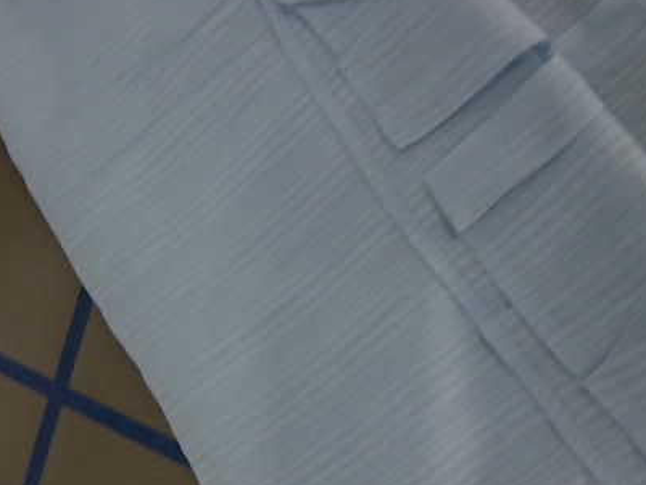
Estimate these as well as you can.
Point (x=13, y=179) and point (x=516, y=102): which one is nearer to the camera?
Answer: Point (x=516, y=102)
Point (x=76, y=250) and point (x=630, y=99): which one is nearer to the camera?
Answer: Point (x=630, y=99)
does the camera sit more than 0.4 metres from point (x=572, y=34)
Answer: No
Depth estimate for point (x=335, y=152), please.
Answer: 0.355 metres
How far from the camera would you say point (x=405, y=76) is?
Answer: 0.346 metres
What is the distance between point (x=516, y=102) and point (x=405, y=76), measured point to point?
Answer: 0.052 metres
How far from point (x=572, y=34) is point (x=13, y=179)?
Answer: 0.304 metres
